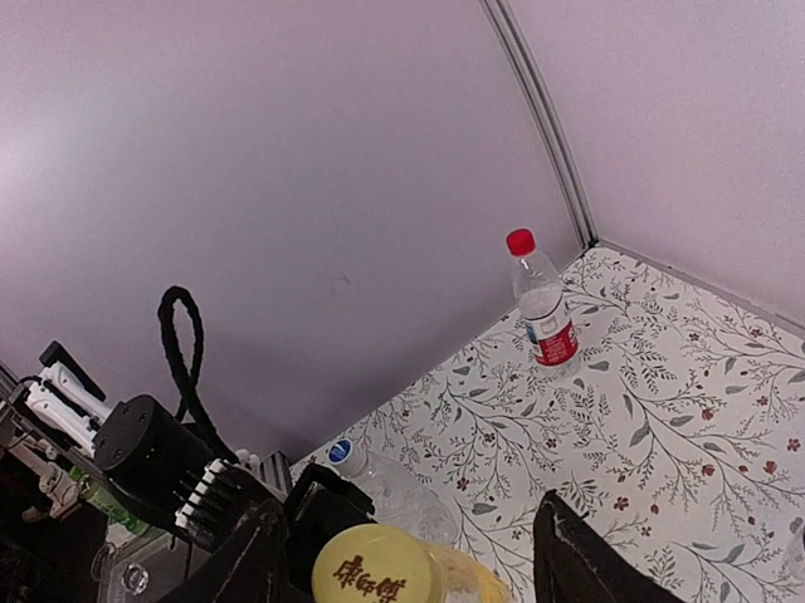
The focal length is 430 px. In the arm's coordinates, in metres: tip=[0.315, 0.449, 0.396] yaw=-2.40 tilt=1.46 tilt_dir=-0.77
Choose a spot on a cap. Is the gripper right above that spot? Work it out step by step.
Cap: at (379, 569)
Spot straight below the gripper: below the image
Gap right in the image ~ -0.011 m
Gap up in the image ~ -0.010 m, after correcting for the viewing angle (in raw pixels, the point is above the landing spot)
Image right, in the arm's axes = (cos(yaw), sin(yaw)) = (cos(-2.40), sin(-2.40)) = (-0.737, -0.675)
Image up, in the arm's axes = (-sin(yaw), cos(yaw)) = (0.675, -0.737)
Move = gap right * image right + gap up * image up = -0.011 * (-0.737, -0.675) + (-0.010) * (0.675, -0.737) = (0.001, 0.015) m
Target = tip + move = (0.315, 0.449) + (0.001, 0.015) = (0.316, 0.464) m
Distance to move = sqrt(0.001**2 + 0.015**2) = 0.015 m
Lined up (within 0.02 m)? 0.015 < 0.02, so yes
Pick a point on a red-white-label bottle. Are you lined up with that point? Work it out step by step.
Red-white-label bottle: at (544, 308)
Spot straight below the gripper: below the image
Gap right in the image ~ 0.064 m
Gap up in the image ~ 0.367 m
Image right, in the arm's axes = (cos(yaw), sin(yaw)) = (cos(-2.40), sin(-2.40)) = (-0.737, -0.675)
Image up, in the arm's axes = (-sin(yaw), cos(yaw)) = (0.675, -0.737)
Move = gap right * image right + gap up * image up = 0.064 * (-0.737, -0.675) + 0.367 * (0.675, -0.737) = (0.201, -0.314) m
Target = tip + move = (0.315, 0.449) + (0.201, -0.314) = (0.516, 0.135) m
Distance to move = sqrt(0.201**2 + (-0.314)**2) = 0.373 m
Lined up (within 0.02 m)? 0.373 >= 0.02, so no
